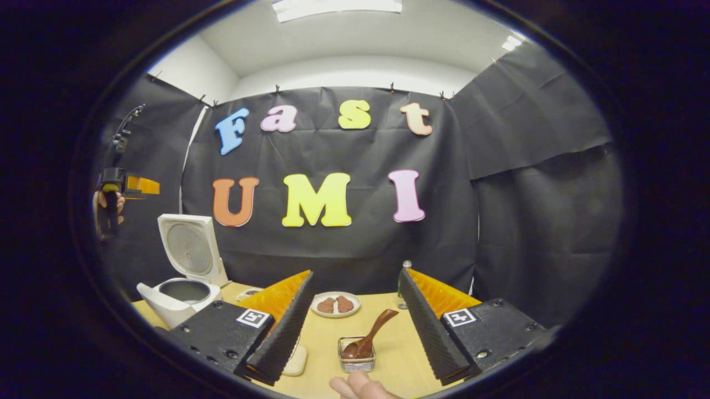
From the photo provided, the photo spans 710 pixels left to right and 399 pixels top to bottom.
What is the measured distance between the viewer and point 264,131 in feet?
2.874

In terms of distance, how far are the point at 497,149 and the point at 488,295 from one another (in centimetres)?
89.9

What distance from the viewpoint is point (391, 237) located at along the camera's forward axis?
840 mm

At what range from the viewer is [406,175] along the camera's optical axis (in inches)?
34.86

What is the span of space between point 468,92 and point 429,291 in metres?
1.295

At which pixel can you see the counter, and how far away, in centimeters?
(388, 327), 43.6 centimeters

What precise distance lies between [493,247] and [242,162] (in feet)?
4.862

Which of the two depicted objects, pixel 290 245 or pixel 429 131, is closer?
pixel 290 245

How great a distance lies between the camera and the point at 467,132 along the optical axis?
0.864m

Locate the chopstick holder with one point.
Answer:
[356,361]

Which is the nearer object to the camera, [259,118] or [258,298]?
[258,298]

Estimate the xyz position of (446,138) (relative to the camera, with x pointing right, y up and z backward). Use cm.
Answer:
(56.0, 44.6, -92.3)

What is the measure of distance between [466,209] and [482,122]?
595mm

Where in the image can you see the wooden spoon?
(367, 339)

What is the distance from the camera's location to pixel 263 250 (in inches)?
31.17

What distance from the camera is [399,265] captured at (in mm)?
846

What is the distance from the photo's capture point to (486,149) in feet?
2.428

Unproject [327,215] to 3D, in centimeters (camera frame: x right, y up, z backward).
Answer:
(-13.5, -7.1, -85.9)

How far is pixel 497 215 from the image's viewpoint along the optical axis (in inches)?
27.51

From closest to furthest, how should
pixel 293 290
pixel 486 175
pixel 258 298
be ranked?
1. pixel 258 298
2. pixel 293 290
3. pixel 486 175
